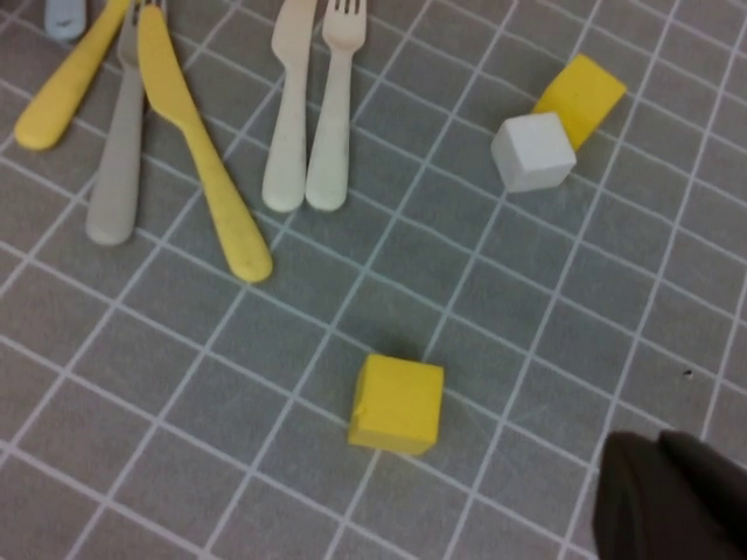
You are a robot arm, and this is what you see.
[request] How far back from the lens is the yellow block?
[a] 66.0 cm
[b] 31.5 cm
[reply] [b] 31.5 cm
[request] Give your best guess for how wide the yellow block is.
[a] 3.9 cm
[b] 2.1 cm
[reply] [a] 3.9 cm
